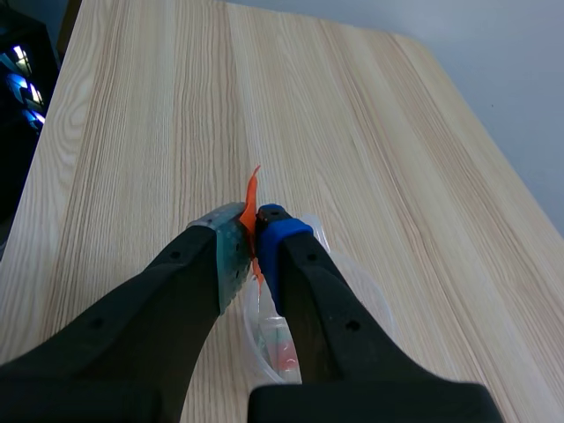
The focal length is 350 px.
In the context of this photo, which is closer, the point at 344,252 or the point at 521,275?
the point at 344,252

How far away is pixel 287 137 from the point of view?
41.9cm

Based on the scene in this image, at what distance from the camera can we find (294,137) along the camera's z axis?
42.3 cm

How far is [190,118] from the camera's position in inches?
15.53

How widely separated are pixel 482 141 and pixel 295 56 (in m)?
0.319

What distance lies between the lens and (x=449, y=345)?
31.3cm

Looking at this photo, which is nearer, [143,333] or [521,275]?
[143,333]

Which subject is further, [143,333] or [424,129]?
[424,129]

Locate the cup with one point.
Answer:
(371, 300)

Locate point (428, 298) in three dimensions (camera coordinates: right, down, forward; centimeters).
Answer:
(13.9, 8.7, 33.8)

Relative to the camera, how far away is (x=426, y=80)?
23.65 inches

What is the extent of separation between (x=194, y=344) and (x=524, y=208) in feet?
1.669

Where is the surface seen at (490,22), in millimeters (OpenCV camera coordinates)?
(371, -342, 621)

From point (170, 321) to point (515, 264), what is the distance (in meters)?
0.434

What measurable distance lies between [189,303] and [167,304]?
0.45 inches

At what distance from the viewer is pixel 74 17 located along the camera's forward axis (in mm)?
819

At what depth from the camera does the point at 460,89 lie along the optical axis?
2.335ft

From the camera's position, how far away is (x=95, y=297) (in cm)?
25.7
